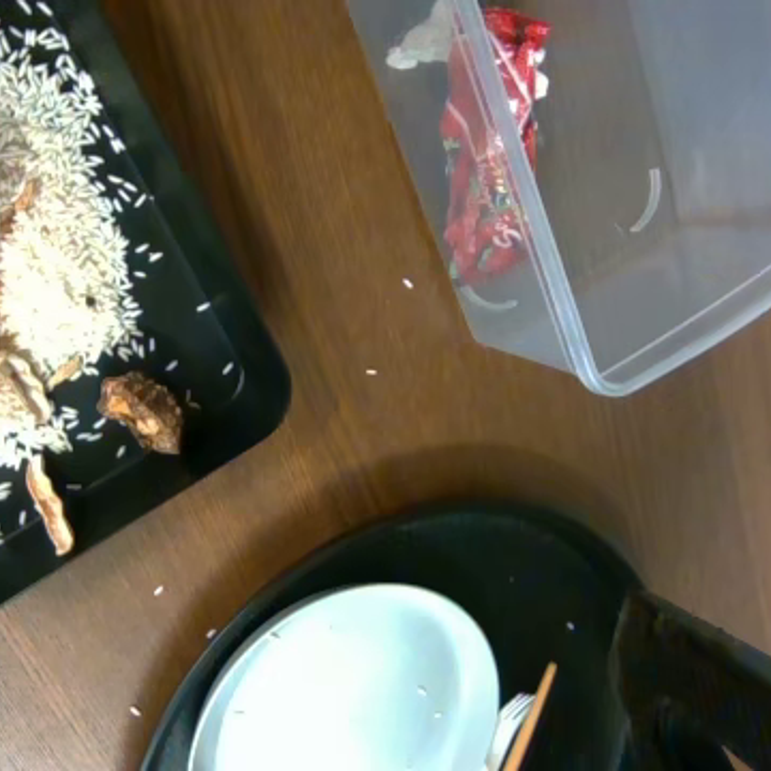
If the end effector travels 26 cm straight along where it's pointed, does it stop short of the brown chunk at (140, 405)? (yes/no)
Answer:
no
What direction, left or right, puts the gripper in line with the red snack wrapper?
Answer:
right
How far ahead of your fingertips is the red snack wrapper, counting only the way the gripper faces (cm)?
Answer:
24.3
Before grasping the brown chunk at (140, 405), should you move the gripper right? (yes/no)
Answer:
no
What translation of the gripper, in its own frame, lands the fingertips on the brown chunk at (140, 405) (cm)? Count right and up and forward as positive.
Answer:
-6.2, -7.0, 20.1
